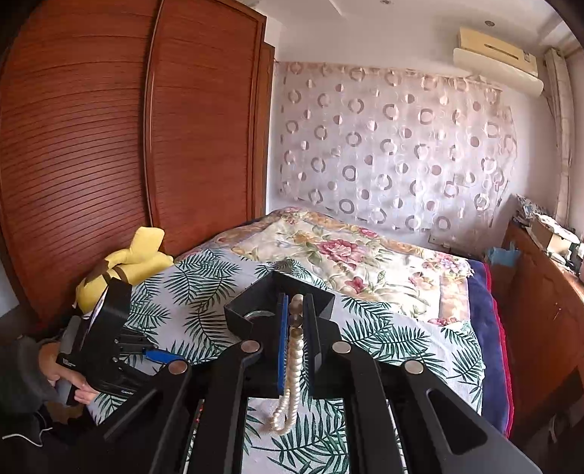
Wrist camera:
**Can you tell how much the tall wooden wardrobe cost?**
No, I can't tell its price from what I see.

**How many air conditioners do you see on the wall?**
Just one.

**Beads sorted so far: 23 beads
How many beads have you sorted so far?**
I have sorted 23 beads so far.

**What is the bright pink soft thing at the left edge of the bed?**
It's yellow, not pink.

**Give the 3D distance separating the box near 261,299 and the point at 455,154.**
Roughly 2.00 m.

